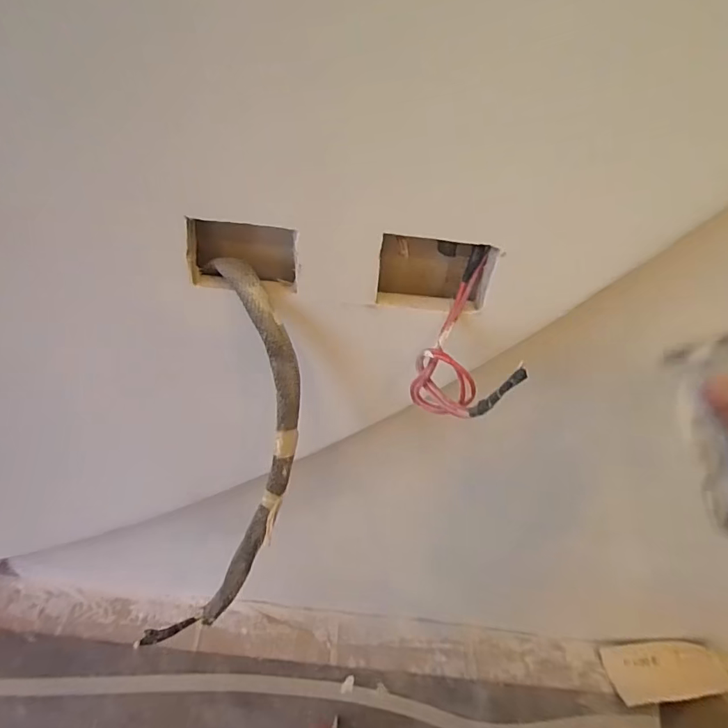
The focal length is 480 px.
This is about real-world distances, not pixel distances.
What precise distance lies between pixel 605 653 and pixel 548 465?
0.447 metres

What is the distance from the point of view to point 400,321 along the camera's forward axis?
0.405 metres

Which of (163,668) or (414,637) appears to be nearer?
(163,668)

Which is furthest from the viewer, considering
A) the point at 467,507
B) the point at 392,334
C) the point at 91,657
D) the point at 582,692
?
the point at 582,692

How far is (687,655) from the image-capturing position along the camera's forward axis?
81.2cm

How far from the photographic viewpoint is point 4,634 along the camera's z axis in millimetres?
693

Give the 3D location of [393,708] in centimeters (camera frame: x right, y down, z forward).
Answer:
(3.1, 45.8, 72.4)

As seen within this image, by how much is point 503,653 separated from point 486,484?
36.1 centimetres

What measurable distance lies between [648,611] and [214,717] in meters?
0.661

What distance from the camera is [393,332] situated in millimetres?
407

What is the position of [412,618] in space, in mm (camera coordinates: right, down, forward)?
(66, 389, 823)

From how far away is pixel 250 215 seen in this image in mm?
399

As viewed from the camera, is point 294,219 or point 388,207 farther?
point 388,207

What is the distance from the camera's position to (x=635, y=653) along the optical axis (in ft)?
2.709

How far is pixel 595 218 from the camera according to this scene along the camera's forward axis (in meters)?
0.492

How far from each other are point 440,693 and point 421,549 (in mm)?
236

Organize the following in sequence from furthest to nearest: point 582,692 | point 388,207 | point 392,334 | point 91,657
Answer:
point 582,692
point 91,657
point 388,207
point 392,334

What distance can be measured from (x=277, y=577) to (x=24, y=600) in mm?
390

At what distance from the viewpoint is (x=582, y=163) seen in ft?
1.601

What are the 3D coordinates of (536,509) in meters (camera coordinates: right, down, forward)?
(0.193, 0.161, 0.608)

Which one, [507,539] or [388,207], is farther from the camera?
[507,539]

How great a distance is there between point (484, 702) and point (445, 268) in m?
0.659

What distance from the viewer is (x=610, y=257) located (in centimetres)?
49.2
